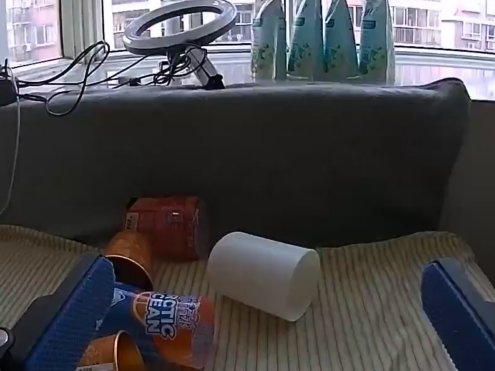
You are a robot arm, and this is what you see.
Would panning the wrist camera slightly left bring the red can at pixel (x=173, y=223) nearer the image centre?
yes
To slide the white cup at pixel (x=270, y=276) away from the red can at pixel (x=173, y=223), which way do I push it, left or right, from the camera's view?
right
